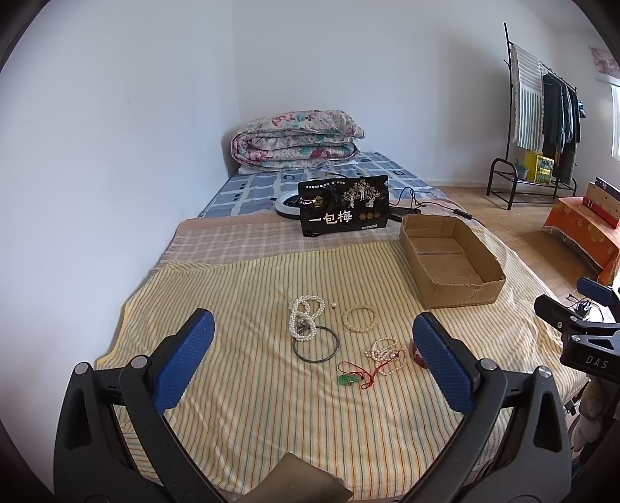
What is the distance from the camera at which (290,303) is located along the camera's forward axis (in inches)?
16.15

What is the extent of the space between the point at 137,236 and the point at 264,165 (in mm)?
898

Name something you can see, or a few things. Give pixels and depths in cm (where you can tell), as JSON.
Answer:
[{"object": "yellow striped cloth", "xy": [240, 294], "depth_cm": 44.0}, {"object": "orange-covered stand", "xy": [585, 236]}, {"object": "white pearl necklace", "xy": [304, 319]}, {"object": "beige bead bracelet", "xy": [360, 319]}, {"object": "small pearl strand", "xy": [384, 354]}, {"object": "black snack bag", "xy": [345, 211], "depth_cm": 59.7}]

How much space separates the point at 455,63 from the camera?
128.6cm

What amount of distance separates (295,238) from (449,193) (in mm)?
1717

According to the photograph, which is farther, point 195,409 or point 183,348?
point 195,409

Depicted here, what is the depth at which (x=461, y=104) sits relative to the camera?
148.9 cm

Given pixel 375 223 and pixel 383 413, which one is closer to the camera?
pixel 383 413

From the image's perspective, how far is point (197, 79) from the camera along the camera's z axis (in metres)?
0.744

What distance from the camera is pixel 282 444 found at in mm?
208

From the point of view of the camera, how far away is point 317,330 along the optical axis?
362mm

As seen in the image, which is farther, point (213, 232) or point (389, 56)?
point (389, 56)

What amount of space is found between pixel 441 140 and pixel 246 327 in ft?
6.751

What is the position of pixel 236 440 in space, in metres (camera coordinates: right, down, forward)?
(-0.092, 0.240, 0.207)

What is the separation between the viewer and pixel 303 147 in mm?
1240

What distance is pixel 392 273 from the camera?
1.521ft

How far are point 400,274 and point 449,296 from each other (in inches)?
5.07

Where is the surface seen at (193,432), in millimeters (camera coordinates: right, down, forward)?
(-152, 244, 207)
